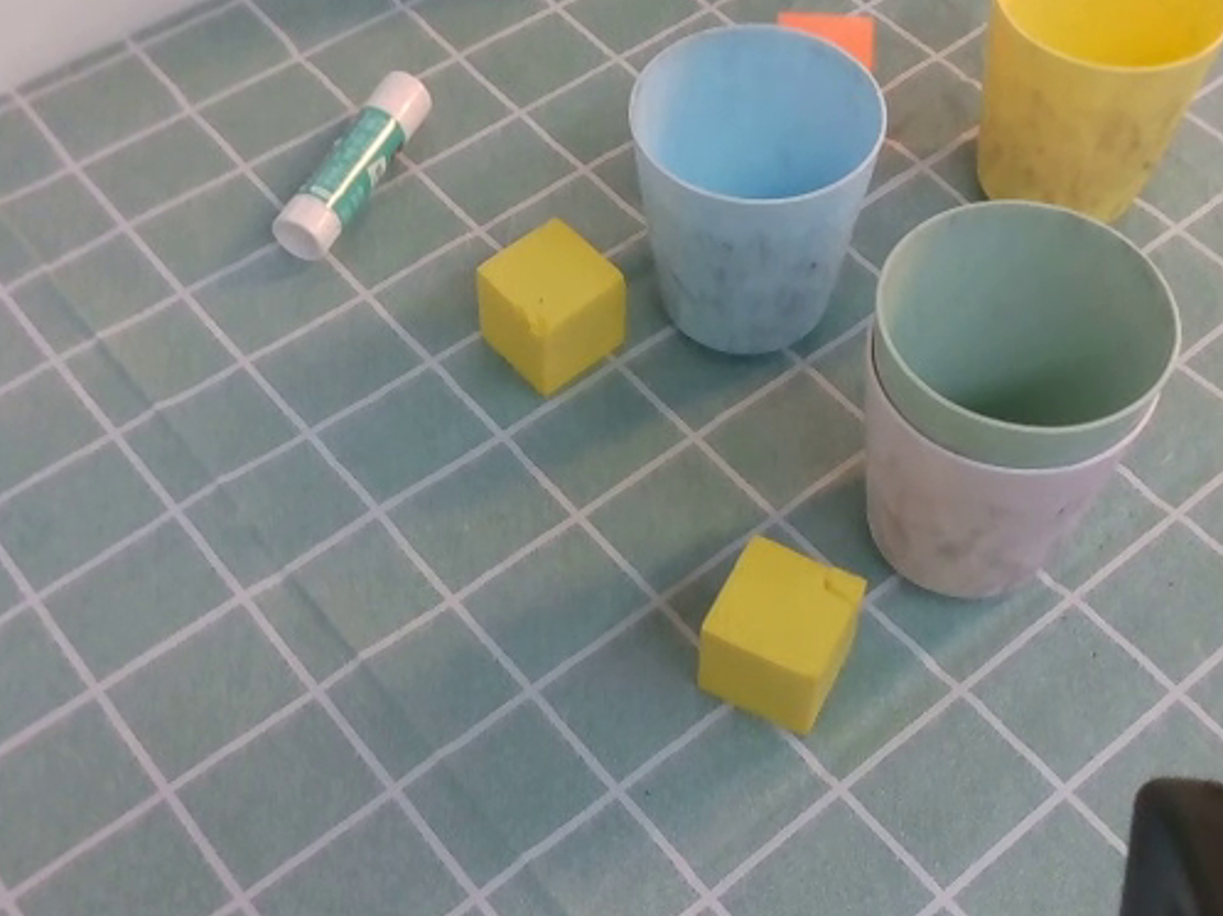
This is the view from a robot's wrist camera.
Not the length, the width: how wide is the light blue cup at x=760, y=124, in cm? 6.6 centimetres
Measure longest side of the light blue cup at x=760, y=124. Measure in cm. 10.2 centimetres
The light blue cup at x=760, y=124 is how far from the yellow cup at x=1113, y=8, in cm? 13.6 centimetres
What's the depth to the light blue cup at x=760, y=124, in cm? 48.7 centimetres
